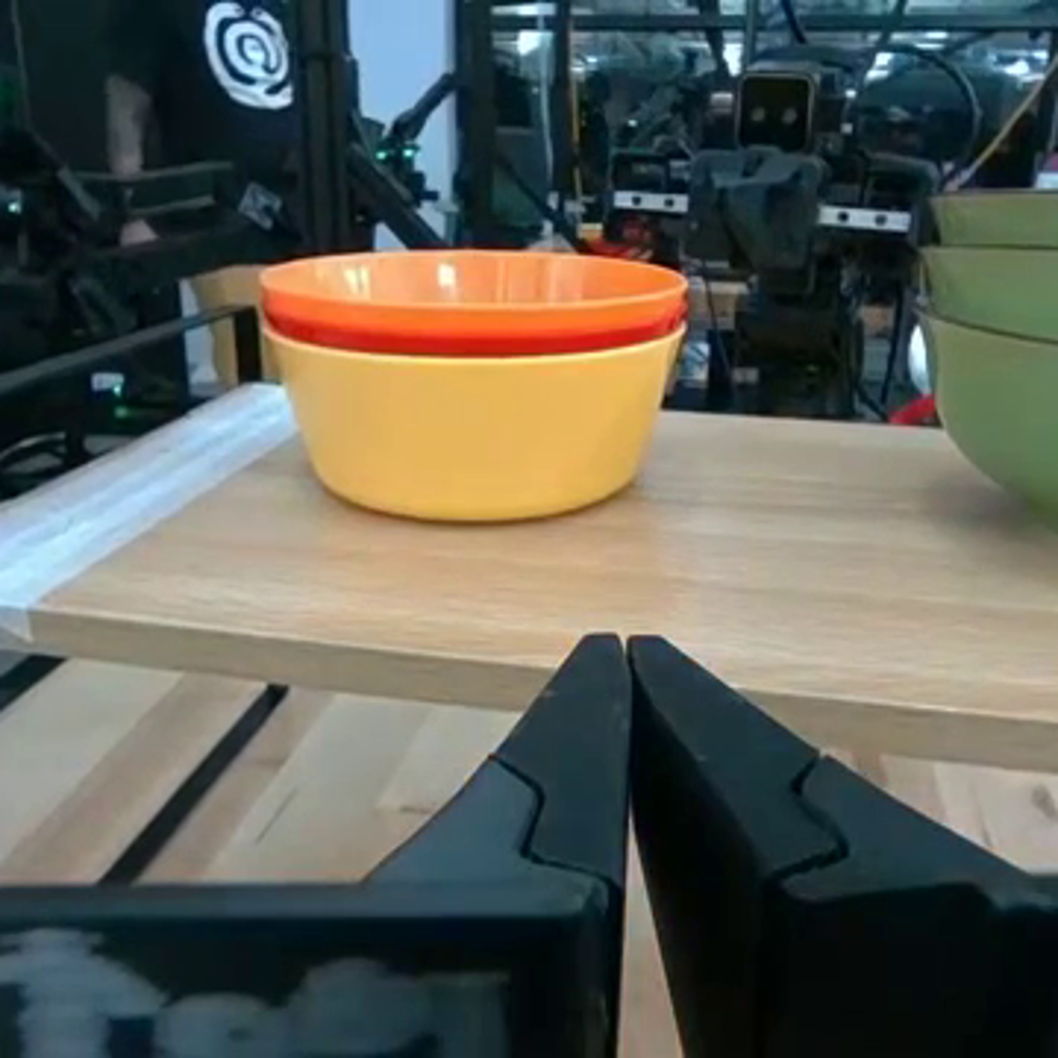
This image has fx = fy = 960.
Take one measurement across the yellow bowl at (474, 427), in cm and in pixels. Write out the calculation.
Physical size ≈ 9.4 cm
Opposite edges: (300, 424), (650, 426)
Apparent size = √((650 - 300)² + (426 - 424)²) = 350 px
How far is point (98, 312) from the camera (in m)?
0.817
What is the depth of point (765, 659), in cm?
19.1
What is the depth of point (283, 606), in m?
0.211
